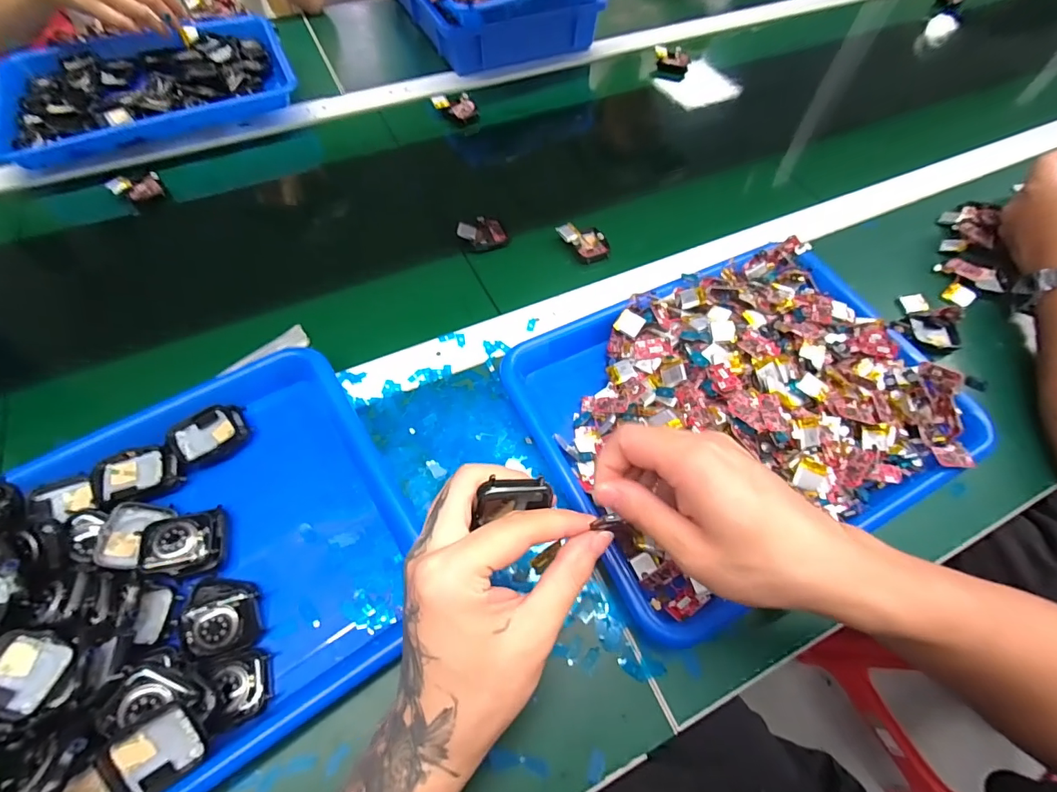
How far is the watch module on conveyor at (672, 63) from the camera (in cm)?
68.9
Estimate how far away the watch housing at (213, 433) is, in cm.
35.3
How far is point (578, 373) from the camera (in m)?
0.33
